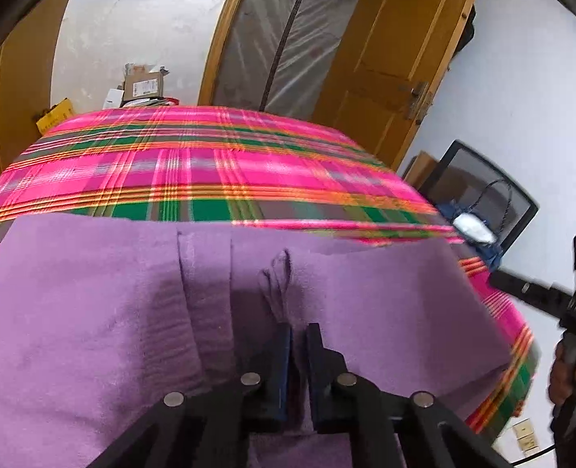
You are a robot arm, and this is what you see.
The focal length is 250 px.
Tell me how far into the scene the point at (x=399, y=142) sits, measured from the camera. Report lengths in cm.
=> Around 85.3cm
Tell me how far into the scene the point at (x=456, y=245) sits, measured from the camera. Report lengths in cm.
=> Around 31.7cm
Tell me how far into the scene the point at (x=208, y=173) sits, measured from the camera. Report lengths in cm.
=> Around 26.3cm
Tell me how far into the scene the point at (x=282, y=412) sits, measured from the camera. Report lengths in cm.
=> Around 5.8cm
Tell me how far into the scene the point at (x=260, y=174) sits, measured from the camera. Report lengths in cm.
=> Around 29.4cm
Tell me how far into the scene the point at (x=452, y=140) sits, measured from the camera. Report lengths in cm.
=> Around 89.8cm
